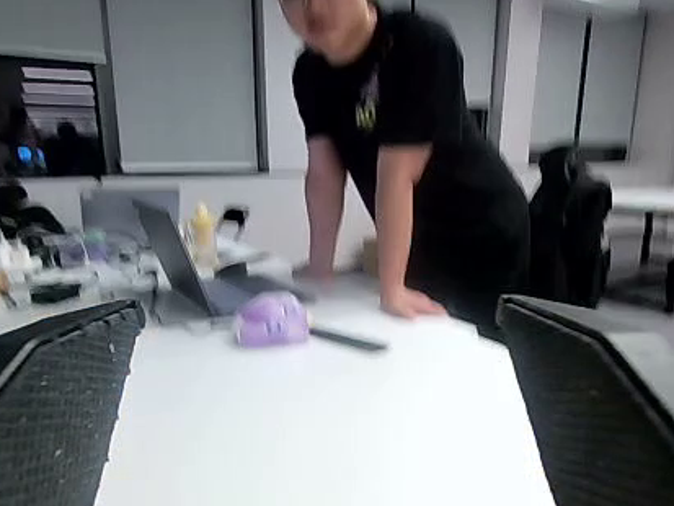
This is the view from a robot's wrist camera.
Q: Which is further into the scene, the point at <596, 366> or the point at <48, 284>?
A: point at <48, 284>
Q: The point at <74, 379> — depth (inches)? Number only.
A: 2.8
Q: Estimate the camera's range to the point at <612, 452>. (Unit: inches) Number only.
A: 2.5
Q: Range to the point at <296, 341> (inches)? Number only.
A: 32.4
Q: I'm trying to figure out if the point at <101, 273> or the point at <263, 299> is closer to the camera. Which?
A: point at <263, 299>
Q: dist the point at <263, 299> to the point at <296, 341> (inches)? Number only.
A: 3.6
